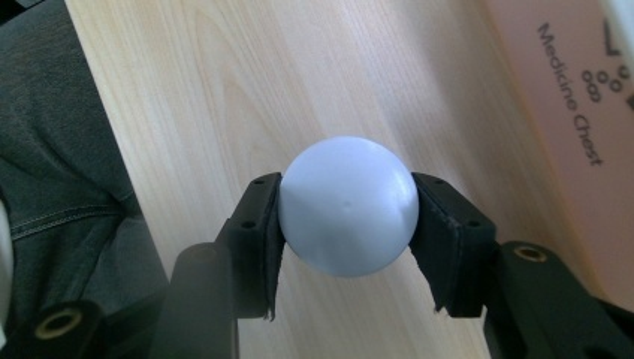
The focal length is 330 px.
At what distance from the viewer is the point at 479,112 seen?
15.6cm

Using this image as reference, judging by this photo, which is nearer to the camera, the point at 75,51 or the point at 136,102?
the point at 136,102

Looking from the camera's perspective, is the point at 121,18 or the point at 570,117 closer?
the point at 570,117

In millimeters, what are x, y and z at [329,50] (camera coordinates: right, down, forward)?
(7, -66, 165)

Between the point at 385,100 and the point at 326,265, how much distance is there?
0.099m

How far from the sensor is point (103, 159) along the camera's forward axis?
28.5cm

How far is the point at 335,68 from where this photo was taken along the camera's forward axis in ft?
0.540

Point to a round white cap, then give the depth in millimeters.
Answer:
(347,205), 91 millimeters

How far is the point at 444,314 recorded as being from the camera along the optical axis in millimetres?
158

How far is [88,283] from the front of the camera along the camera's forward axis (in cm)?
26.5

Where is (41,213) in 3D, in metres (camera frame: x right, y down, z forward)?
(-0.223, 0.027, 0.261)

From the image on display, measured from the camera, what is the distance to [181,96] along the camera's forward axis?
174 mm

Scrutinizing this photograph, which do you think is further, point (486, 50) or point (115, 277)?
point (115, 277)

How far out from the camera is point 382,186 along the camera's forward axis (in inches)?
3.58

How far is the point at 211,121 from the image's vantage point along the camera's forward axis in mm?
172

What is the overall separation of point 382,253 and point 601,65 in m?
0.093

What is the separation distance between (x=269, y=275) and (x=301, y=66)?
120mm

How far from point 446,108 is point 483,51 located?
3.2 centimetres
